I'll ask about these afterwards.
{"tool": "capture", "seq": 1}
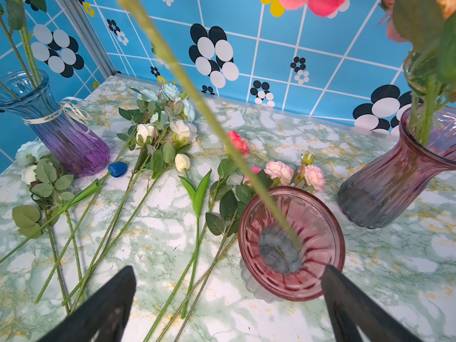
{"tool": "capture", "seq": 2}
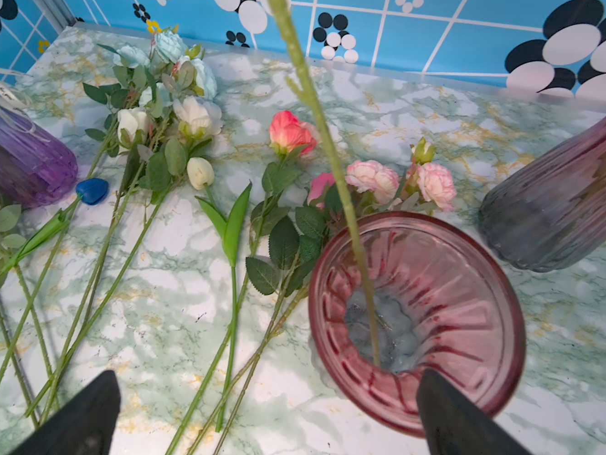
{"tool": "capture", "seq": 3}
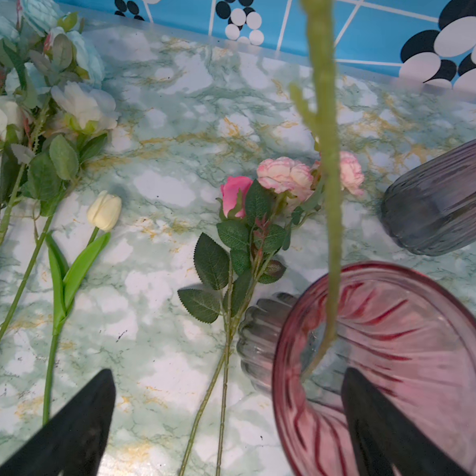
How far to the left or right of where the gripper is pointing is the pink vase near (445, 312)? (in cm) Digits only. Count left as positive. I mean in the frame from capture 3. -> -10.3
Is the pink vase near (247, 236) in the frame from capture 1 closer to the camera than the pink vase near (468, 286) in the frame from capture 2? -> no
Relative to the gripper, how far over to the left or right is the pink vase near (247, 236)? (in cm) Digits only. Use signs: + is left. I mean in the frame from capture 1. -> -2.3
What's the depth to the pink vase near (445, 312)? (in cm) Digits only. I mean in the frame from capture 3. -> 12.4
